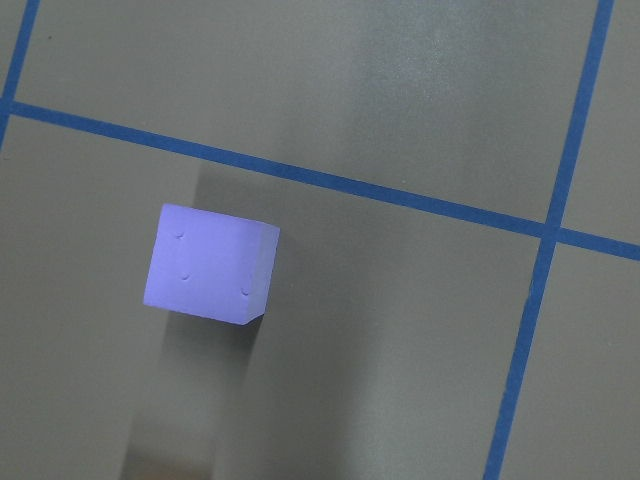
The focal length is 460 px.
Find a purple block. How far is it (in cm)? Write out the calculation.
Position in the image: (212, 260)
Edge pixels: (201, 316), (222, 214)
Span in the image = sqrt((222 - 201)^2 + (316 - 214)^2) = 104 px
Real span: about 6.0 cm
Depth = focal length * real span / span in the image = 460 * 6.0 / 104 = 26.5 cm
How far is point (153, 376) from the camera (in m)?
0.327
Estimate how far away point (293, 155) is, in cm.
32.5
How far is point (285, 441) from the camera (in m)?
0.319
